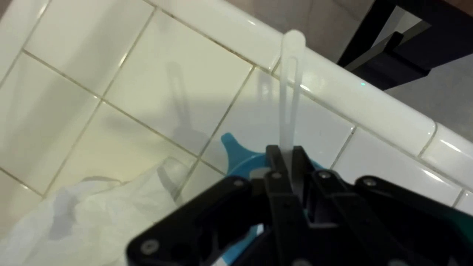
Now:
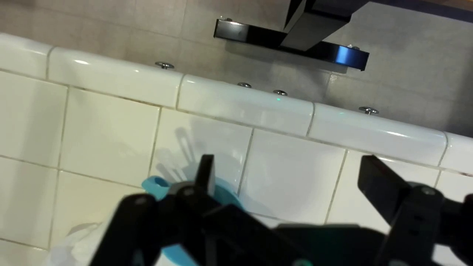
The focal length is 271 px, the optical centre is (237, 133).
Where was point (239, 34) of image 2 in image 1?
hidden
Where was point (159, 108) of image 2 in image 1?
[252, 66]
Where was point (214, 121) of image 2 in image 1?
[312, 102]
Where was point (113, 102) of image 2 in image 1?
[200, 42]
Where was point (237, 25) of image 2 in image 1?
hidden
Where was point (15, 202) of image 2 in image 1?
[30, 122]
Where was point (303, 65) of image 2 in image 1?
hidden
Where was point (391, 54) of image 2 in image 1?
hidden
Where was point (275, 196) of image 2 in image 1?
hidden
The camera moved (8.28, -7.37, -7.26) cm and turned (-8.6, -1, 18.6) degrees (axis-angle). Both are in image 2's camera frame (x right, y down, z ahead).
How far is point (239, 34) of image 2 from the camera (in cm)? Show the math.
Same point in image 1: hidden, so can't triangulate
Estimated depth ≈ 109.6 cm
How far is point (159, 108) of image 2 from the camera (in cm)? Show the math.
Same point in image 1: (252, 66)
Lens distortion: small
Corrected for the turn = (252, 66) rotated by (8.6, 1, -18.6) degrees = (227, 19)
Parallax in y = 19 − 108 = -89 px
Pixels from centre = 19 − 133 = -114 px
Depth = (focal length × move down − pixels from centre × move ahead) ÷ parallax = (271 × (-7.37) − (-114) × (-7.26)) ÷ (-89) = (-1997.27 − 827.64) ÷ (-89) = -2824.91 ÷ (-89) = 31.7 cm
